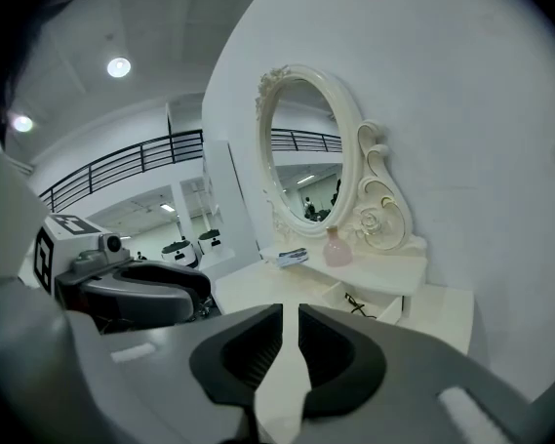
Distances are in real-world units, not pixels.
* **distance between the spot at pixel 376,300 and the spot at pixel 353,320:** 246mm
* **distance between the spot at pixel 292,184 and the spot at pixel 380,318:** 580mm
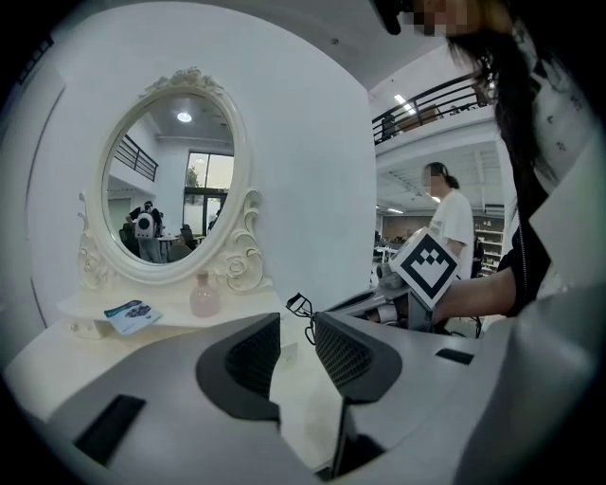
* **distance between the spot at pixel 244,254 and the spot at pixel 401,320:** 387mm
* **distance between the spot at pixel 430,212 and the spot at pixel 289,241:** 5603mm
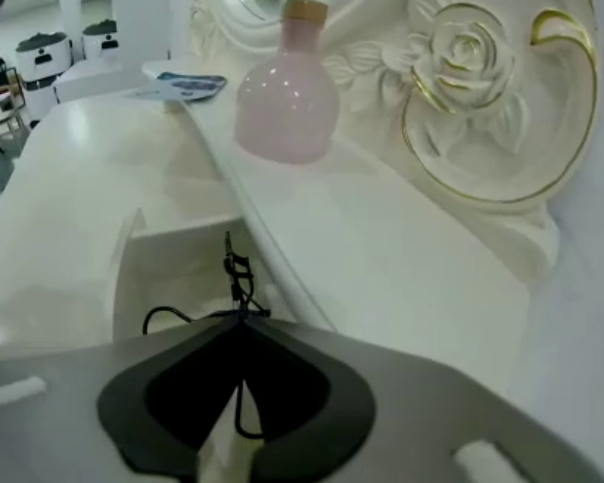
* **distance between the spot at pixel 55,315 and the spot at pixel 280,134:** 231mm
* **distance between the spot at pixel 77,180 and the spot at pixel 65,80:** 1017mm
